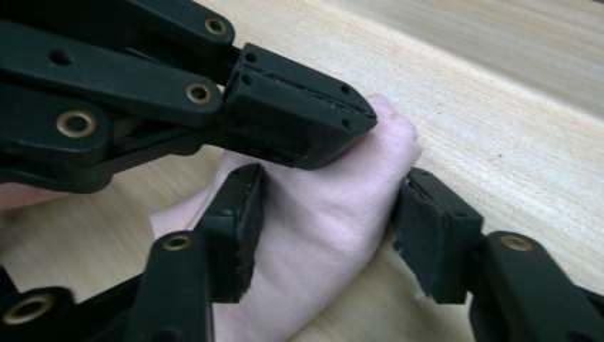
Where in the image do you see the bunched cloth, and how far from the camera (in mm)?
[314, 257], 84 mm

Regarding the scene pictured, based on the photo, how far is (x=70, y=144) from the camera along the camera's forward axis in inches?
1.97

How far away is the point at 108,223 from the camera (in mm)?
138

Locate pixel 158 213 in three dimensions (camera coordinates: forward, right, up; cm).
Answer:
(11.4, -5.2, -1.6)

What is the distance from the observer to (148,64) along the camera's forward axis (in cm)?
6.1

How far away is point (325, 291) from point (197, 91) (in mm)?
61

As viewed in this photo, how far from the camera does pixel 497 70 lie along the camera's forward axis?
117mm

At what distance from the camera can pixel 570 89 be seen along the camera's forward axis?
108mm

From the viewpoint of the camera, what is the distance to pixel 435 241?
0.066 m

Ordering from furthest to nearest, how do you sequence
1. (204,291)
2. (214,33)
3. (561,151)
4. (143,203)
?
(143,203), (561,151), (214,33), (204,291)

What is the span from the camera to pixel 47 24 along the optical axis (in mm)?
67

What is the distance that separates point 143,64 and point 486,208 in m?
0.108

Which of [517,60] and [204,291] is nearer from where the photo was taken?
[204,291]

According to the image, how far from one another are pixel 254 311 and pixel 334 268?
0.028 metres

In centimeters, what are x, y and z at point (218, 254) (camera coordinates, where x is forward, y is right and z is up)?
(6.3, -1.7, -1.7)

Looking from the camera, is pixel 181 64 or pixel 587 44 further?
pixel 587 44

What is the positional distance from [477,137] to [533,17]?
5.5 cm

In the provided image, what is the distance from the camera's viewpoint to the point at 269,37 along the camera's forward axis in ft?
0.485
